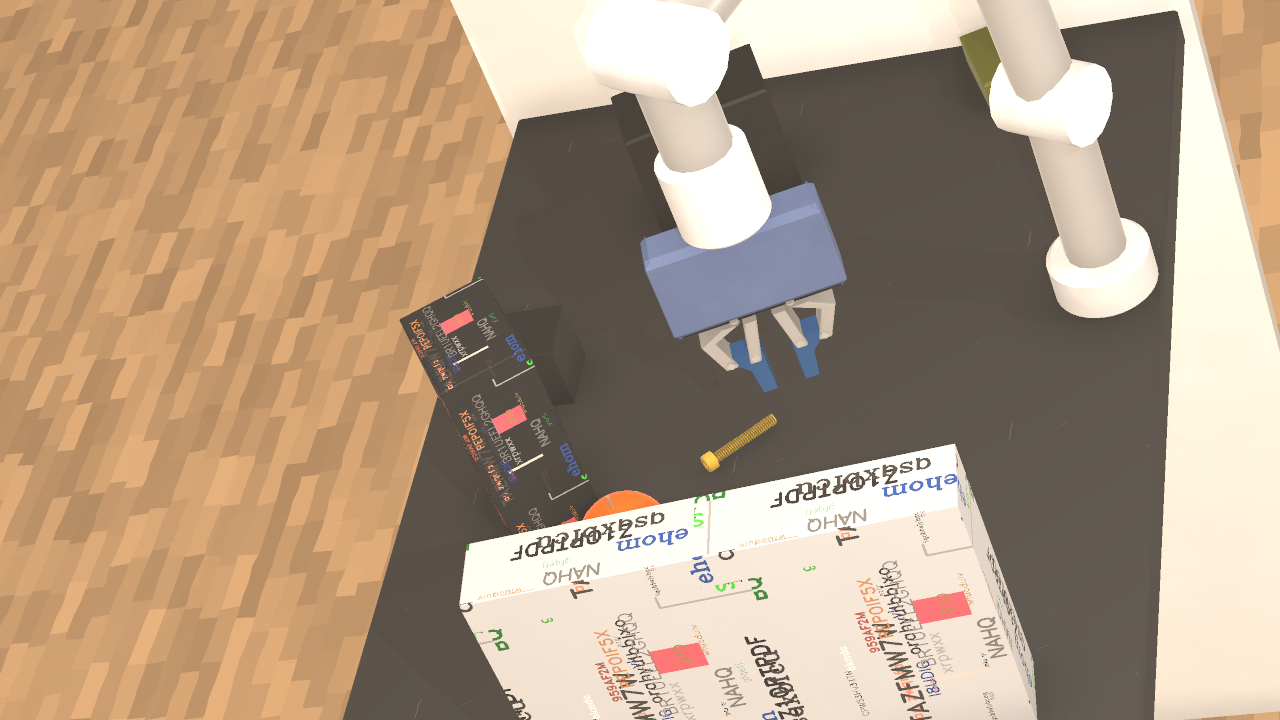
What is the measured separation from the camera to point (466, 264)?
11.866 ft

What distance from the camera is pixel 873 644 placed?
5.594 feet

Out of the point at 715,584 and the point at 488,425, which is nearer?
the point at 715,584

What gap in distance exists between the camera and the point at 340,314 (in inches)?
142.75

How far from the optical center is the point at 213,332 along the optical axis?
3.68 m

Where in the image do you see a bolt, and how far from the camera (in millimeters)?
(735, 444), 1994 millimeters

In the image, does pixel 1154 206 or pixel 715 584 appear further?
pixel 1154 206

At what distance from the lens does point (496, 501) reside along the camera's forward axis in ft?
6.38

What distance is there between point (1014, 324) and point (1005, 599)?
1.068 ft

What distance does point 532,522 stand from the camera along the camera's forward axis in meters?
1.97

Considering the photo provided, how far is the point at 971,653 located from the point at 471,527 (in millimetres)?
449

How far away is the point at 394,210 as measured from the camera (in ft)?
12.30

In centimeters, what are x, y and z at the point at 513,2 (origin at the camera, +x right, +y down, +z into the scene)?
(-9.7, -27.4, 229.0)

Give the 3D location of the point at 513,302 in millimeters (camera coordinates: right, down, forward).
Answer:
(-93, -42, 2200)

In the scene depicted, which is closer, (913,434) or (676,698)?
(676,698)

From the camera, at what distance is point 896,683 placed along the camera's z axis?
67.96 inches

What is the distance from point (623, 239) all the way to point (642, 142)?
0.10 m

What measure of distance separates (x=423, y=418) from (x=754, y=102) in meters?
1.35
